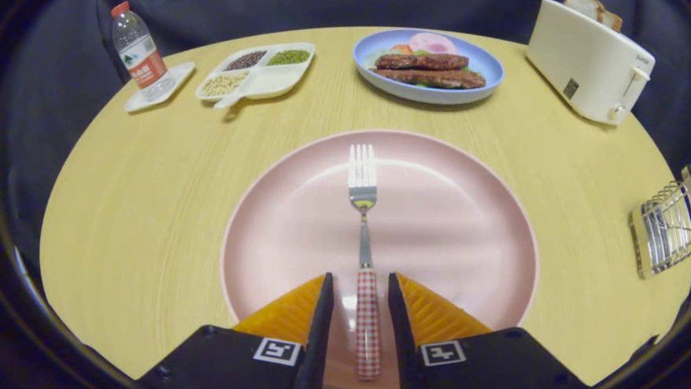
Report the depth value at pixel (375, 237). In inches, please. roughly 6.5 inches
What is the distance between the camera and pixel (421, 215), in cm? roughly 17.0 centimetres
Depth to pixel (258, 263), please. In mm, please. roughly 157 millimetres
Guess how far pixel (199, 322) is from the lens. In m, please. roughly 0.136 metres
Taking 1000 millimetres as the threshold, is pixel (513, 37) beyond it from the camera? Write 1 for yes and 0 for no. 0
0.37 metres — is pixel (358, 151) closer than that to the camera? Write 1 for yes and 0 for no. 1
